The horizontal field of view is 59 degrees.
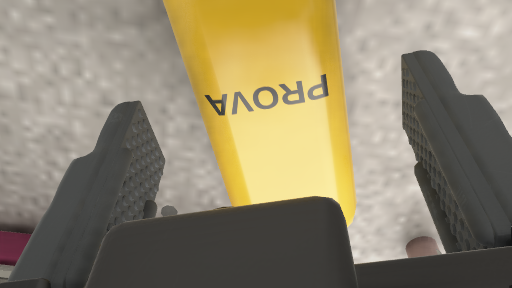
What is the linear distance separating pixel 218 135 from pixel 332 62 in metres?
0.053

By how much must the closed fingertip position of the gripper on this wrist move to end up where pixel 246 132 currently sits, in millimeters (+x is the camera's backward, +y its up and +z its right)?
(-21, -7, -10)

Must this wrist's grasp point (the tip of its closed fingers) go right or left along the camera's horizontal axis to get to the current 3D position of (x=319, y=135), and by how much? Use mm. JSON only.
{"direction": "right", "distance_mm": 19}

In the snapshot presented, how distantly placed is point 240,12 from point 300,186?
0.265ft

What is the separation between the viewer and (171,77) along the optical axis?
22.1 centimetres

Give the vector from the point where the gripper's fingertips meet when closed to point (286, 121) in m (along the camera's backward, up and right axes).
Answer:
(-0.018, -0.002, 0.006)

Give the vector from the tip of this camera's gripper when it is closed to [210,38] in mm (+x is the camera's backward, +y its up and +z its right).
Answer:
(2, 25, -21)

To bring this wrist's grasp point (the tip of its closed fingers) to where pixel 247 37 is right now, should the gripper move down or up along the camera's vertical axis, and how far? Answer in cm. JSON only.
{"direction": "up", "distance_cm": 2.5}

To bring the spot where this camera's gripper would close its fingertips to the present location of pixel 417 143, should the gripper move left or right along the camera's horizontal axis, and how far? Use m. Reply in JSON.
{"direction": "right", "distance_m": 0.043}

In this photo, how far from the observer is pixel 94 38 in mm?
210

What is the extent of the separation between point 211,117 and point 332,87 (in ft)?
0.157

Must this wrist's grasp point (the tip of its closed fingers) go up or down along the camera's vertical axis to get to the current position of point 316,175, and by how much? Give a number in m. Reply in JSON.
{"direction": "down", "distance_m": 0.025}

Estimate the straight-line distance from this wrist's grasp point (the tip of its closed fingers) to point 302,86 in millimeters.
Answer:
17

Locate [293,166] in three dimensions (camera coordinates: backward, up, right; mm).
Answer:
(-189, -9, 16)

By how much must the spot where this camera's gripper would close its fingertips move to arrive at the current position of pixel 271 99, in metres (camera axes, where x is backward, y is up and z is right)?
(-0.012, 0.005, 0.000)

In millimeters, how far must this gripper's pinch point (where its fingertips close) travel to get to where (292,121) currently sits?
20

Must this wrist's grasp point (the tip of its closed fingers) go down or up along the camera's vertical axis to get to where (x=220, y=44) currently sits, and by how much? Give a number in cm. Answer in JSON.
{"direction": "up", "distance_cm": 2.3}

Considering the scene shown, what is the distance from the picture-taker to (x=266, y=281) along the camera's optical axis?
4.7cm

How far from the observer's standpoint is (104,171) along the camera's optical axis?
0.412ft

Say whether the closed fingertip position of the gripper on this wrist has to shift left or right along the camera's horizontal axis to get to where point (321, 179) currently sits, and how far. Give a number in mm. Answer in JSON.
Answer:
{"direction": "right", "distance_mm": 22}
